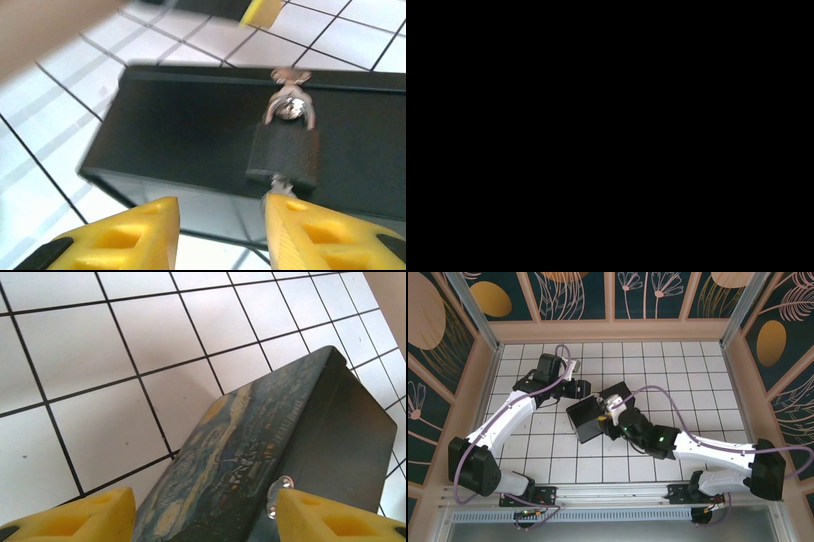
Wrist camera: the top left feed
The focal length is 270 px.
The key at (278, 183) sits 1.6 in from the gripper's fingertips.
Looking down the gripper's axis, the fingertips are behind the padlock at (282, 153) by 1.4 in.
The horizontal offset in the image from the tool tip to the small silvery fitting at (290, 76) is 1.7 in to the right.
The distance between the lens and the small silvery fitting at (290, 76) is 6.4 in.
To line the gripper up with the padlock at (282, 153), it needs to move 1.2 in to the right.
